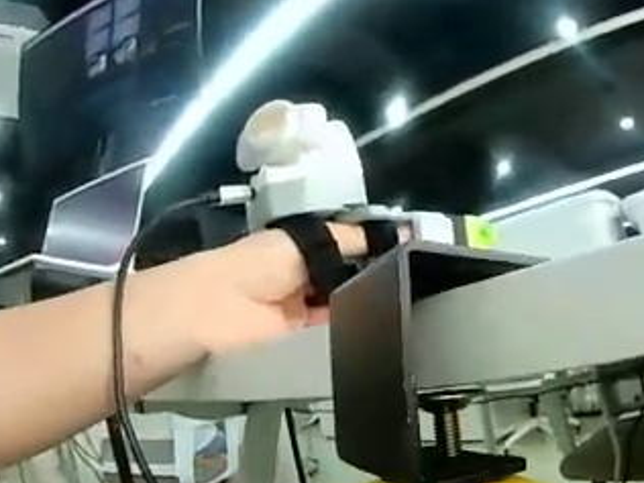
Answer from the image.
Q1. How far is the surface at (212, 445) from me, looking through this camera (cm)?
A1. approx. 148.5cm

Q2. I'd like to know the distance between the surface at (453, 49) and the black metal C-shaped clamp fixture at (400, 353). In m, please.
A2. approx. 3.453m

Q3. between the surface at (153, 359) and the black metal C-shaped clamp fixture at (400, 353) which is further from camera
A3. the surface at (153, 359)

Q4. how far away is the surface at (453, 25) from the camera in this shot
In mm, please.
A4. approx. 2806mm

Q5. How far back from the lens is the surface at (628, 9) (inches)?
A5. approx. 87.7in

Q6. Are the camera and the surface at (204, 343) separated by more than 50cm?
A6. no

